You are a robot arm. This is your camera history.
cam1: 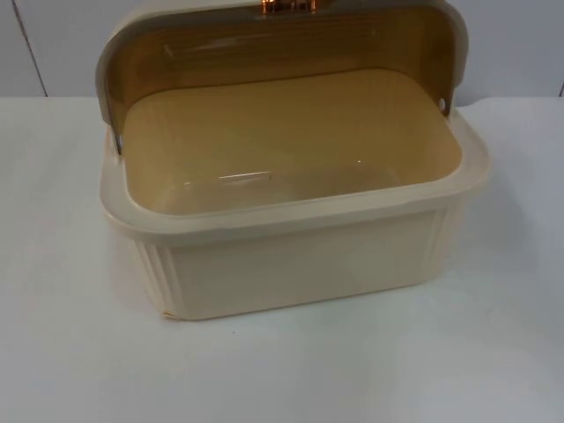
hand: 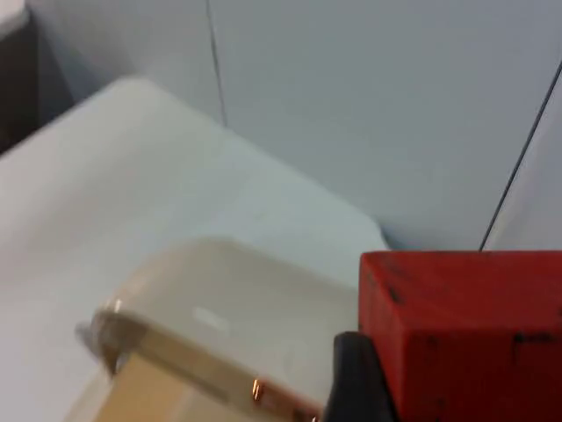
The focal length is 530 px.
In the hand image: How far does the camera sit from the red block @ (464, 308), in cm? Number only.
9.2

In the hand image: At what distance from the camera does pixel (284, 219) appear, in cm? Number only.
69.6

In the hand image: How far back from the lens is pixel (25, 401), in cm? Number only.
56.0

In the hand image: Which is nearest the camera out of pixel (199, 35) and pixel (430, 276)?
pixel (430, 276)

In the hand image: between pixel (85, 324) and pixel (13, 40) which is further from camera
pixel (13, 40)

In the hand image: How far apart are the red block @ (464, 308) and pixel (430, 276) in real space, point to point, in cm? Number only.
1.6

